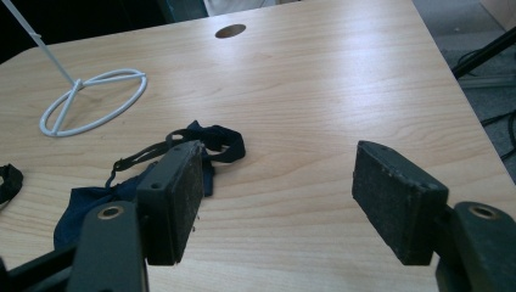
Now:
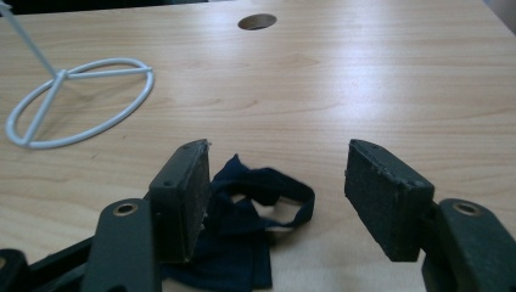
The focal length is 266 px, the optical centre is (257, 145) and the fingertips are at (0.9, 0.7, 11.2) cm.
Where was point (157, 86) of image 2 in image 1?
[149, 87]
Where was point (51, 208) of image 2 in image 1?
[74, 170]
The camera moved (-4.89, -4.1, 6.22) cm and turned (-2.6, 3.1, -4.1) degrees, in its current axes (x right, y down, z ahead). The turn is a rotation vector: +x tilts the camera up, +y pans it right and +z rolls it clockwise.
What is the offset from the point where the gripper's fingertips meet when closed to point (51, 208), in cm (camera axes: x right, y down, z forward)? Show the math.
Match in image 1: (74, 170)
Lens distortion: small
With the camera's turn undone = (74, 170) rotated by (2.6, -3.1, 4.1) degrees = (51, 144)
Parallax in y = 144 - 208 = -64 px
Pixels from centre = 144 - 145 = -1 px
Depth = (focal length × move down - pixels from centre × move ahead) / parallax = (266 × (-4.1) - (-1) × 6.22) / (-64) = (-1090.6 - (-6.22)) / (-64) = -1084.38 / (-64) = 16.9 cm
Right of the camera = (x - centre x) × depth / focal length = (51 - 257) × 16.9 / 266 = -13.1 cm
Down from the camera = (y - centre y) × depth / focal length = (208 - 145) × 16.9 / 266 = 4.0 cm
Offset = (right, down, depth) - fingertips = (-13.1, 4.0, 16.9) - (0.9, 0.7, 11.2) = (-14.0, 3.3, 5.7) cm
Between the fingers? no
